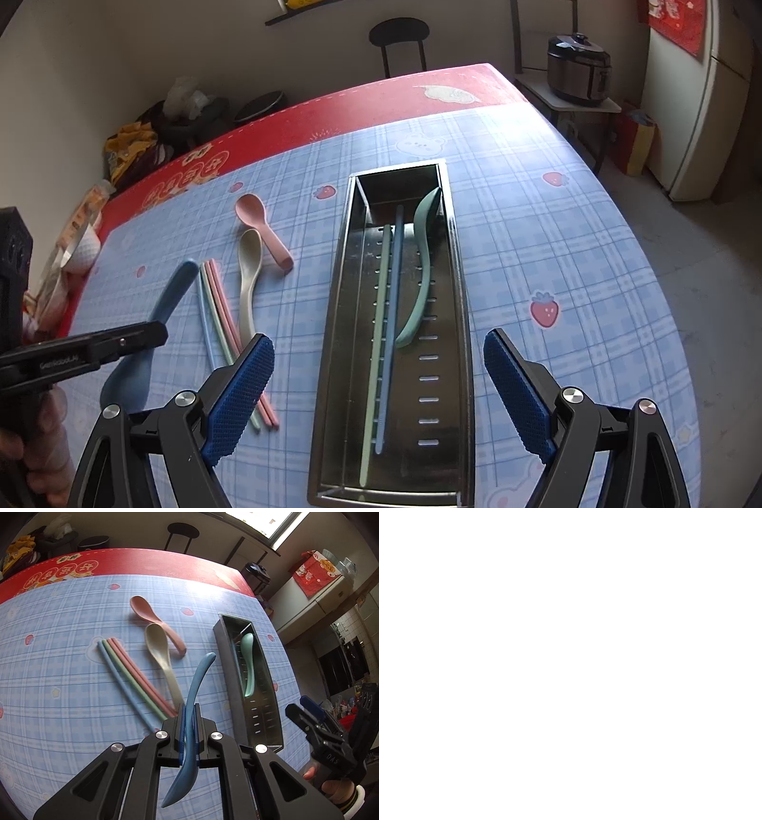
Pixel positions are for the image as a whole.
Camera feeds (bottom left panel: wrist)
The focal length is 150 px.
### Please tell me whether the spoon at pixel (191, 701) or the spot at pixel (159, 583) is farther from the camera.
The spot at pixel (159, 583)

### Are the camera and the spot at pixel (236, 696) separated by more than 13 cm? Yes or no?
Yes

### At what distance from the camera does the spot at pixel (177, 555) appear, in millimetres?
Around 415 mm

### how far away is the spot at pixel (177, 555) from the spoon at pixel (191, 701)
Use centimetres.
Around 53.8 cm

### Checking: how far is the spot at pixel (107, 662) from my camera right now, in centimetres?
Around 19.8 cm

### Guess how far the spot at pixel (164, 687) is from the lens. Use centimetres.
Around 22.0 cm

